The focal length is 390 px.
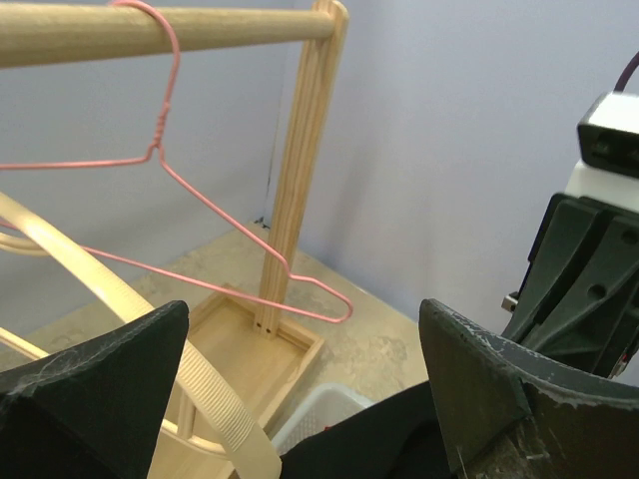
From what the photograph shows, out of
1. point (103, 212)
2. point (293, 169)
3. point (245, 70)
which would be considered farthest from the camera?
point (245, 70)

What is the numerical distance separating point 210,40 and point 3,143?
41.1 centimetres

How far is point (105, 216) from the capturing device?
691mm

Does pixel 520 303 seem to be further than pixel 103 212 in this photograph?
No

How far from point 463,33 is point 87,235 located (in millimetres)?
742

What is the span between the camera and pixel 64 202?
2.024ft

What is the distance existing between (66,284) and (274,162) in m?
0.551

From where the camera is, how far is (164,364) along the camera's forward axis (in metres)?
0.125

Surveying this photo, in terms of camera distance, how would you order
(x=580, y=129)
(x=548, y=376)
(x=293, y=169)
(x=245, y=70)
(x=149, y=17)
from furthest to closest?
(x=245, y=70), (x=293, y=169), (x=149, y=17), (x=580, y=129), (x=548, y=376)

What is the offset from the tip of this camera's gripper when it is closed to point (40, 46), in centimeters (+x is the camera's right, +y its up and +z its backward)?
(-13.2, 12.2, -4.1)

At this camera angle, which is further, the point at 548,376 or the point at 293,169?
the point at 293,169

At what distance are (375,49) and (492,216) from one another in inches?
15.60

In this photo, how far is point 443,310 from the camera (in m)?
0.126

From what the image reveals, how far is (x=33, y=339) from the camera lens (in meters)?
0.661

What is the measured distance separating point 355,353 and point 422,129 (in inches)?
18.39

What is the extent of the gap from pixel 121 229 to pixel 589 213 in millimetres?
745

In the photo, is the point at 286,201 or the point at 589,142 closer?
the point at 589,142

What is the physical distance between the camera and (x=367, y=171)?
0.869 meters

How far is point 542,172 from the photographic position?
67.1cm

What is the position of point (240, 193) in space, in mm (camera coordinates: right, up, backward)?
(-213, 126, -980)

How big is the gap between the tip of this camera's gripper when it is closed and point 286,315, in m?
0.692

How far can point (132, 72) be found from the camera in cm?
60.8

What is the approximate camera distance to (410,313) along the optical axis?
95.3cm

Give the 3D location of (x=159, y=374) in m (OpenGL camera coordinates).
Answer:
(-0.052, -0.041, -0.120)

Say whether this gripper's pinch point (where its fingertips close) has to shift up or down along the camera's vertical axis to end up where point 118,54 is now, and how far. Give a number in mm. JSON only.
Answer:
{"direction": "up", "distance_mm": 137}

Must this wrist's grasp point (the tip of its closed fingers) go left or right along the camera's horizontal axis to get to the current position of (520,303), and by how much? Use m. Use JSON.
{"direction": "right", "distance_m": 0.121}

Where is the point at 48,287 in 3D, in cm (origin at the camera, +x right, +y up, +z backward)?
(-47.8, -7.8, -66.3)
